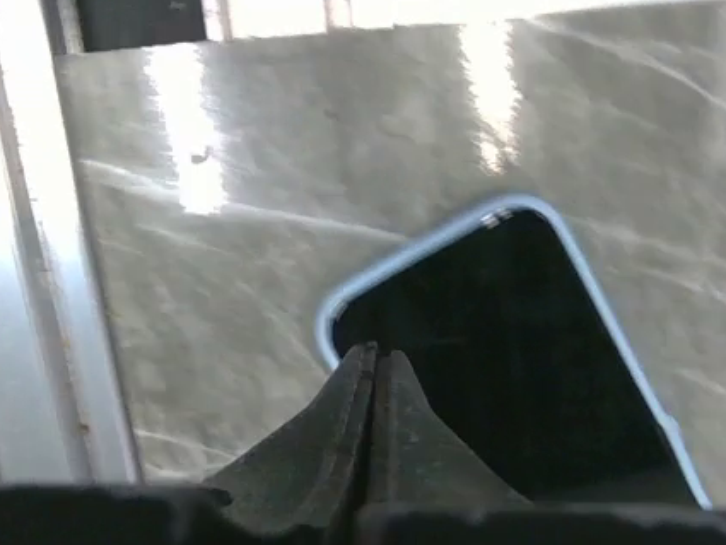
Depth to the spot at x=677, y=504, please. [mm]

217 mm

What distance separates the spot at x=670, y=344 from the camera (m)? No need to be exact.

0.21 m

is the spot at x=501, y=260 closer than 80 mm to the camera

no

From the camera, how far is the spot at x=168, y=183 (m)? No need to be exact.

0.21 m

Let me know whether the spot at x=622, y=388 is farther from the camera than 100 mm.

yes

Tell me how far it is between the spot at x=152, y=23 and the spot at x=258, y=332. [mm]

92 mm

